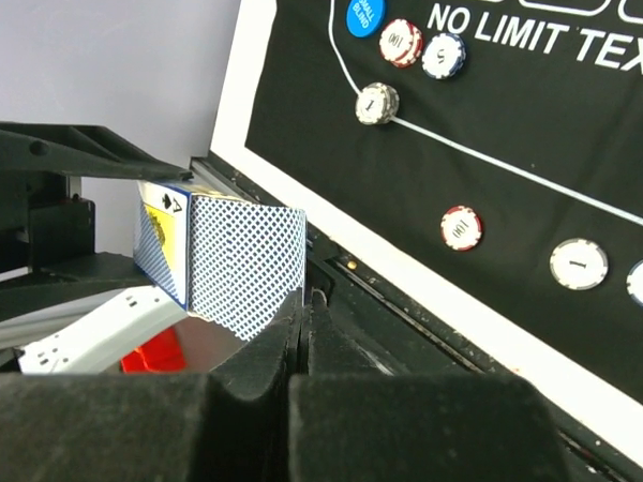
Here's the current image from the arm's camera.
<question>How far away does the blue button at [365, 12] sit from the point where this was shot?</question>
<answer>Its depth is about 458 mm.</answer>
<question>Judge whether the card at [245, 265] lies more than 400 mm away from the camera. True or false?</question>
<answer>false</answer>
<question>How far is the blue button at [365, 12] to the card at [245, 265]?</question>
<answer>Just about 379 mm.</answer>
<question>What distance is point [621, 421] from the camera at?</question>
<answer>It's 324 mm away.</answer>
